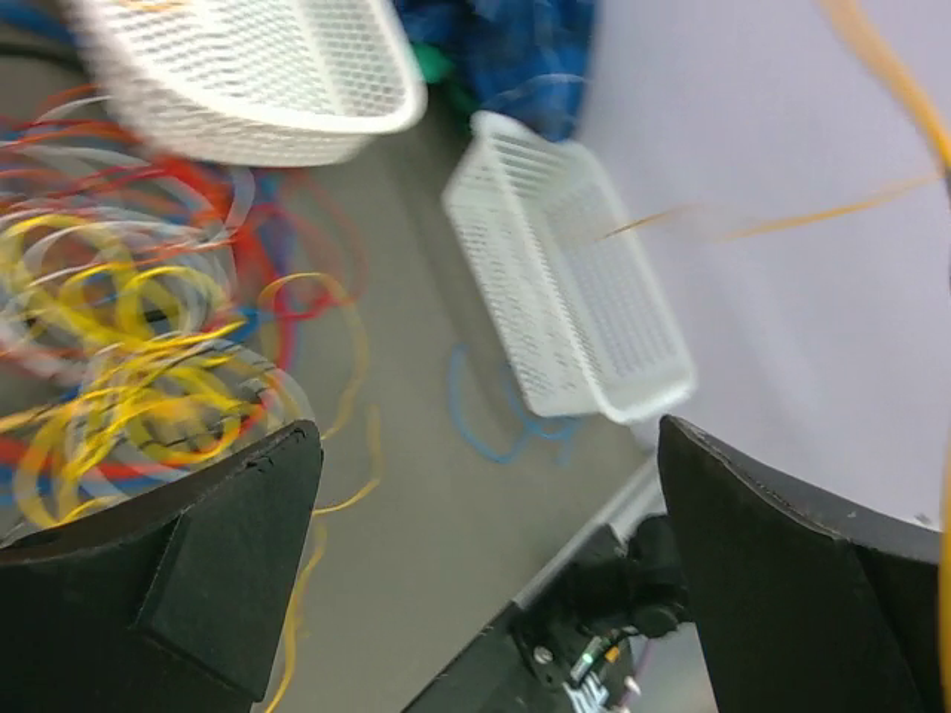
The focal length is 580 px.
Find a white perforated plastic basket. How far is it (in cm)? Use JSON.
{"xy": [583, 318], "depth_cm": 78.3}
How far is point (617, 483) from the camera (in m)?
0.700
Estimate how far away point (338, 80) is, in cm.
53.9
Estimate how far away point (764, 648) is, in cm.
9.1
